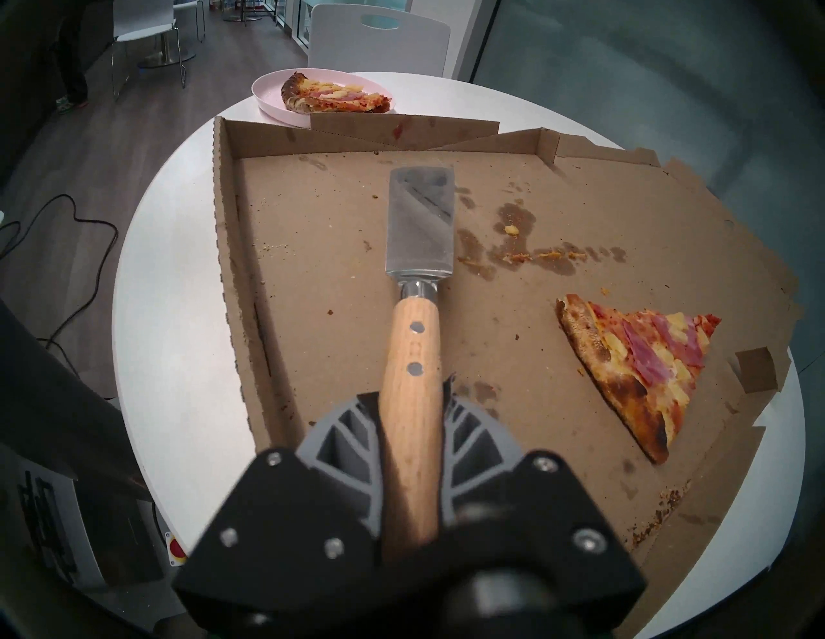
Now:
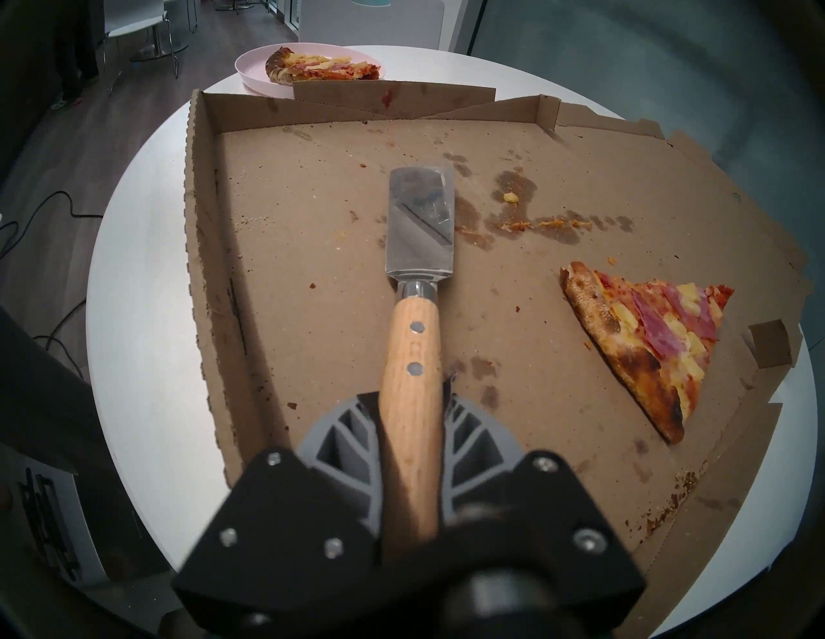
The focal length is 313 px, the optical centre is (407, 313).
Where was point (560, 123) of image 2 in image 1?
[560, 154]
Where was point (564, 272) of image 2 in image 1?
[560, 303]
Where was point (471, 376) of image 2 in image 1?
[474, 399]
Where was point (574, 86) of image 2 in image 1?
[573, 114]
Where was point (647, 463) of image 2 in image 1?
[634, 481]
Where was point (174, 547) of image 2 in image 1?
hidden
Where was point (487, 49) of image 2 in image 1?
[489, 77]
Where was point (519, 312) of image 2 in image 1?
[519, 340]
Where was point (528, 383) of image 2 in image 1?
[525, 406]
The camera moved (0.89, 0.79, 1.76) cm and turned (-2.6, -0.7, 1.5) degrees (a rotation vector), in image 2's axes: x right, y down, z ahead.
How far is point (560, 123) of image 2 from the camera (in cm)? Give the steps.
Match in image 1: (560, 154)
Lens distortion: too large to triangulate
Depth ≈ 43.2 cm
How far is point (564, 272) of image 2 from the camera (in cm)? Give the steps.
Match in image 1: (560, 303)
Lens distortion: small
With the camera's turn undone = (560, 303) rotated by (2.6, 0.7, -1.5) degrees = (565, 285)
Parallax in y = 285 - 272 = 13 px
Pixels from centre = 285 - 313 = -28 px
Depth = (focal length * move down - pixels from centre * move ahead) / parallax = (313 * 0.79 - (-28) * 1.76) / 13 = (247.27 - (-49.28)) / 13 = 296.55 / 13 = 22.8 cm
